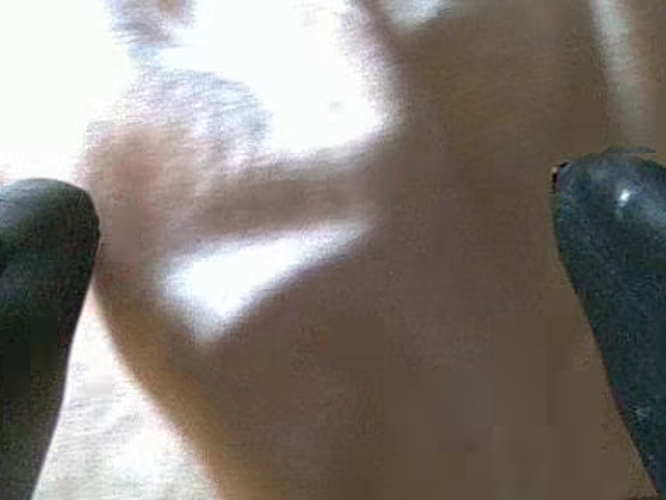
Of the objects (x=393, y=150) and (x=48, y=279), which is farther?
(x=393, y=150)

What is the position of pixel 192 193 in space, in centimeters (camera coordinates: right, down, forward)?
(-2.1, -0.8, 10.3)

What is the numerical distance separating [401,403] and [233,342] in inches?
1.12

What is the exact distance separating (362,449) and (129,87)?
0.07 meters

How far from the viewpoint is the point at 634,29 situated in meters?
0.14

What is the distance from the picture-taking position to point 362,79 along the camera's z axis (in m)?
0.11

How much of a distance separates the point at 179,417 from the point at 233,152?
4.0cm

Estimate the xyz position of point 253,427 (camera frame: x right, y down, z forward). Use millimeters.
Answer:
(-12, 26, 98)

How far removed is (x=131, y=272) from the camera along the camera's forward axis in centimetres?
10.2

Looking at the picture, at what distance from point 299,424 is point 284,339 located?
0.01m

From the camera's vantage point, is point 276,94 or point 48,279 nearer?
point 48,279

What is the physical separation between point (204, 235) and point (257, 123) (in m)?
0.02

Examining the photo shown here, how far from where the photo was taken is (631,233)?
7.8cm

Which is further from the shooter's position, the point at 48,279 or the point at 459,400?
the point at 459,400

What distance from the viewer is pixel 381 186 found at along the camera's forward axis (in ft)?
0.35

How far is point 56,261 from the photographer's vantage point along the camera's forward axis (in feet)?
0.27

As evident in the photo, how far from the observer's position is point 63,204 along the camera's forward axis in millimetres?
88

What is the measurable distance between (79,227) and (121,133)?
2.1cm

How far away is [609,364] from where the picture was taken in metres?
0.09

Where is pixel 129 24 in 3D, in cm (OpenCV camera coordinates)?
(-3.4, -3.7, 11.4)

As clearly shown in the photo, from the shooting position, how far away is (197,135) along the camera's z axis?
104mm
